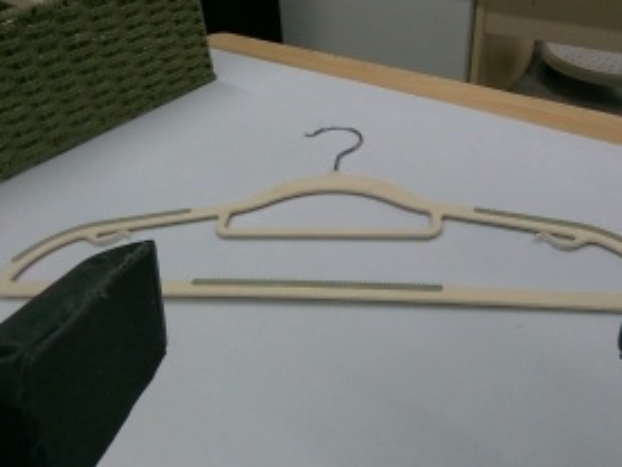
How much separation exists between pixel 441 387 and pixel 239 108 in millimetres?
351

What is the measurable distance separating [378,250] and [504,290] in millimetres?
80

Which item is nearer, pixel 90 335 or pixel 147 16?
pixel 90 335

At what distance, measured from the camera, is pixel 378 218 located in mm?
333

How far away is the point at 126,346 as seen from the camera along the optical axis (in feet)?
0.27

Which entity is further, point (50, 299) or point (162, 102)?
point (162, 102)

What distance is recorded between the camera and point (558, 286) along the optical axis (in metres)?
0.27

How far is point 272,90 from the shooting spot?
516mm

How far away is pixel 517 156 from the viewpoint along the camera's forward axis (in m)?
0.37

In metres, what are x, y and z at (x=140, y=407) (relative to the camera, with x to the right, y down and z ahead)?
(-0.081, 0.083, 0.241)

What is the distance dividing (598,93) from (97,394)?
199.2cm

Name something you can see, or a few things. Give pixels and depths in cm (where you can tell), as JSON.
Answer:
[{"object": "basket", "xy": [16, 59], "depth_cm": 39.8}, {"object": "hanger", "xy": [322, 198]}]

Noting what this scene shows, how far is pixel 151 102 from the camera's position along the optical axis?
0.50m

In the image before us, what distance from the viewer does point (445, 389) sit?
22.8cm

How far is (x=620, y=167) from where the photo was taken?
34.7cm

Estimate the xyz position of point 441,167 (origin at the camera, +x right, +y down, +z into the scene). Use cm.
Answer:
(10.2, -5.2, 37.3)

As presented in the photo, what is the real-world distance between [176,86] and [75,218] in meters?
0.20

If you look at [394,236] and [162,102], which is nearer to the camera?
[394,236]
